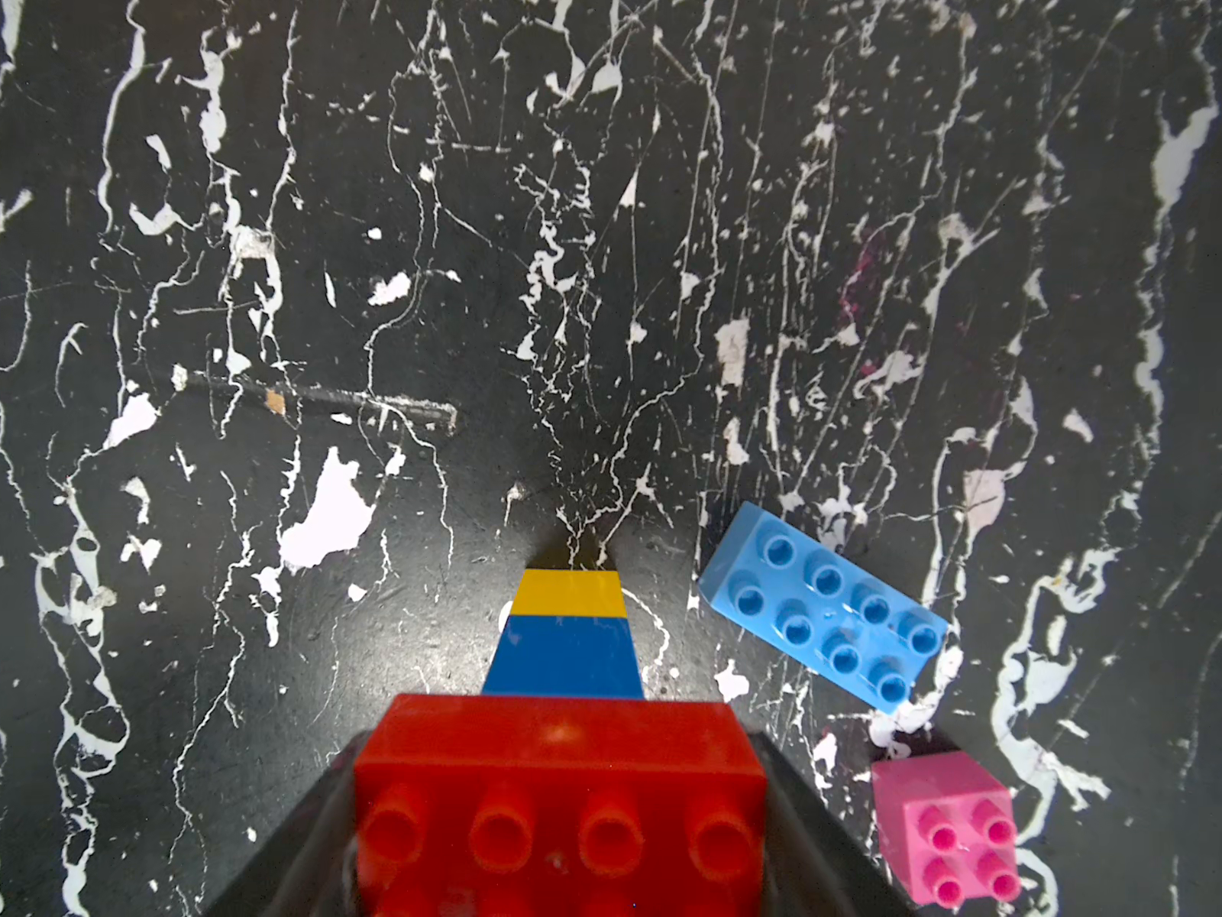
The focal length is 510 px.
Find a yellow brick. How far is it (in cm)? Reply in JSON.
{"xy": [570, 594], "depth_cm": 15.3}
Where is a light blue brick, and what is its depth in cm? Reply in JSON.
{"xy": [825, 609], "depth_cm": 15.4}
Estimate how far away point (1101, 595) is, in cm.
16.8
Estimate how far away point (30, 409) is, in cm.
17.5
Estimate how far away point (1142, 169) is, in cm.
15.6
